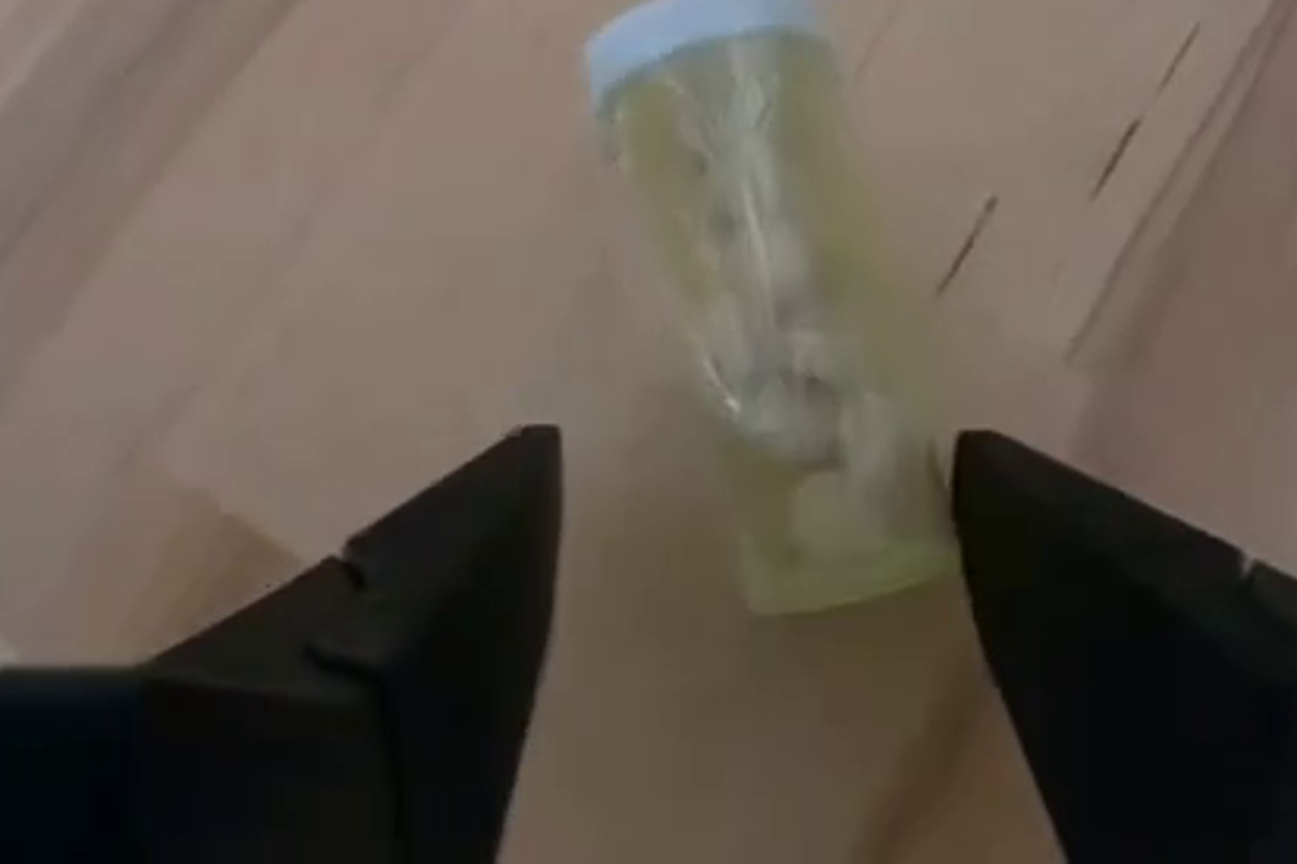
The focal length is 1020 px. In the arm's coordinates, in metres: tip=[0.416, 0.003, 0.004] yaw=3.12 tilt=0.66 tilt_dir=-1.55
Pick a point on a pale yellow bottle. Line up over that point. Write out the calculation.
Pale yellow bottle: pixel (711, 61)
Going straight down, the gripper lands at: (773, 486)
Gap right in the picture ~ -0.007 m
Gap up in the picture ~ 0.044 m
Picture right, in the arm's axes = (cos(yaw), sin(yaw)) = (cos(3.12), sin(3.12)) = (-1.000, 0.022)
Picture up, in the arm's axes = (-sin(yaw), cos(yaw)) = (-0.022, -1.000)
Move = gap right * picture right + gap up * picture up = -0.007 * (-1.000, 0.022) + 0.044 * (-0.022, -1.000) = (0.006, -0.044) m
Target = tip + move = (0.416, 0.003) + (0.006, -0.044) = (0.422, -0.041) m
Length of the move = sqrt(0.006**2 + (-0.044)**2) = 0.044 m
Lined up already (within 0.02 m)? 0.044 >= 0.02, so no
